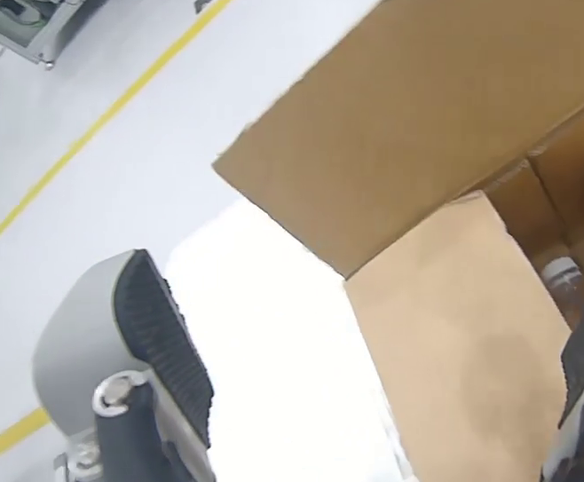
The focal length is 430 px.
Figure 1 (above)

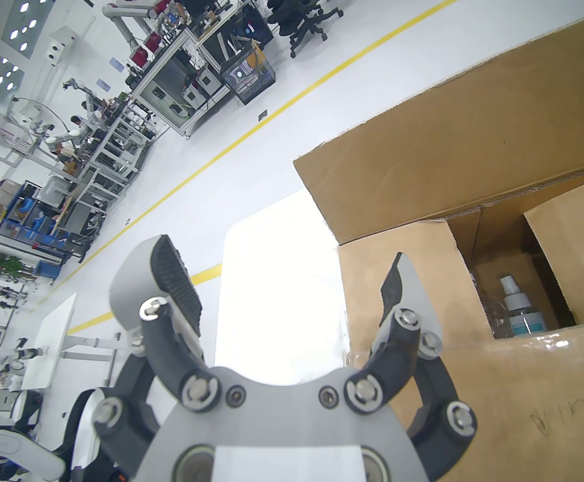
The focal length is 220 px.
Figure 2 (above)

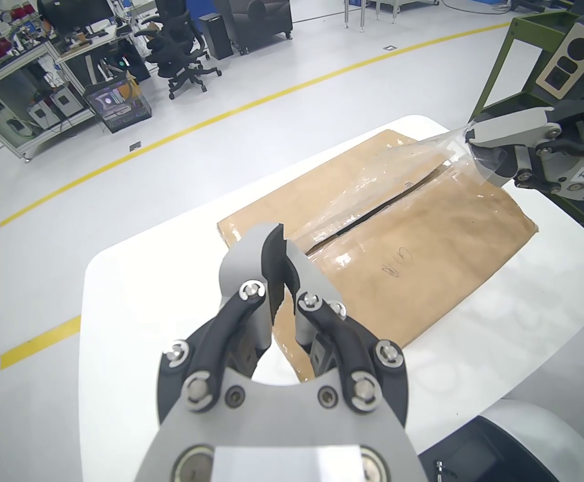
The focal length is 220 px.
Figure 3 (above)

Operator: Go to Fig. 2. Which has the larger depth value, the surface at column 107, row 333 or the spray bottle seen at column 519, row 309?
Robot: The surface at column 107, row 333
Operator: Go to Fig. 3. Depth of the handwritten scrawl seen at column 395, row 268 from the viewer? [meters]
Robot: Roughly 0.23 metres
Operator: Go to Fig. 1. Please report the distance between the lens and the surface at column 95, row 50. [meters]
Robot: Roughly 2.96 metres
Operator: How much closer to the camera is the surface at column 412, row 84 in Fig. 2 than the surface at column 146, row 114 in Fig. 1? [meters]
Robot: 0.96 metres
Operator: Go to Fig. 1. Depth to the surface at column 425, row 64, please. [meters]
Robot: Roughly 0.24 metres
